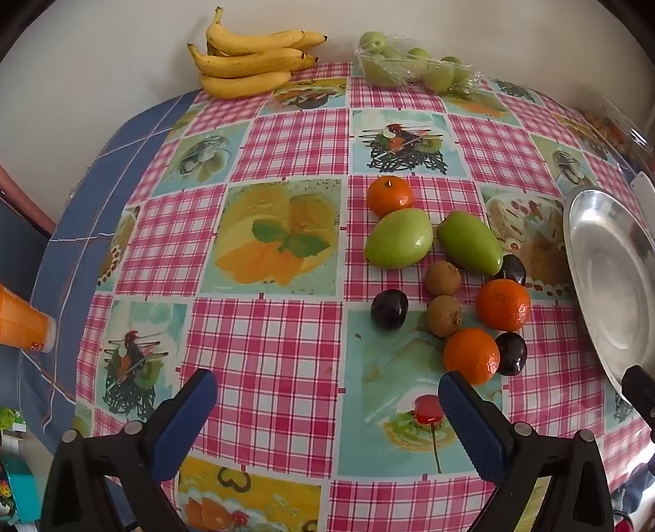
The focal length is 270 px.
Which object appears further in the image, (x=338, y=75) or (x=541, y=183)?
(x=338, y=75)

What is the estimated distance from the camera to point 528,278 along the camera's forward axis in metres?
0.18

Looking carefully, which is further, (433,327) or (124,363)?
(124,363)

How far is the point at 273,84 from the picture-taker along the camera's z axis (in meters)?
0.34

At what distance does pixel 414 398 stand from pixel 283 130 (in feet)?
1.01

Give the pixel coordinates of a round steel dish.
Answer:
(616, 282)

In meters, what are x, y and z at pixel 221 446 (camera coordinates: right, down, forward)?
(-0.076, 0.126, 0.146)

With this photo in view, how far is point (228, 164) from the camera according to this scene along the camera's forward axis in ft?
0.91

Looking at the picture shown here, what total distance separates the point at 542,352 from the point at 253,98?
482 mm

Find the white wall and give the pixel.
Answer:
(104, 74)

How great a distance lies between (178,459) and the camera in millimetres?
59

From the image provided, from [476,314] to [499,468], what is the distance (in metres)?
0.14

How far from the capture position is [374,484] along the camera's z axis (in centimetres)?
12.6

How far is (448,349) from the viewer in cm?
14.2

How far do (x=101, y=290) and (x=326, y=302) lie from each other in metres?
0.27

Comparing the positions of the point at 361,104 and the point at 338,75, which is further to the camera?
the point at 338,75

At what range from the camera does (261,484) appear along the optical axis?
132 mm

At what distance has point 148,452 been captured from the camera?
49mm

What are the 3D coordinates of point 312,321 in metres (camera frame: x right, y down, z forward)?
(-0.010, 0.039, 0.184)
